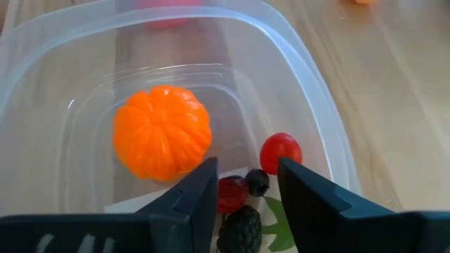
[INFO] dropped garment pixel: no dropped garment in this image
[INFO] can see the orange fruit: yes
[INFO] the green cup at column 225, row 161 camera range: no green cup visible
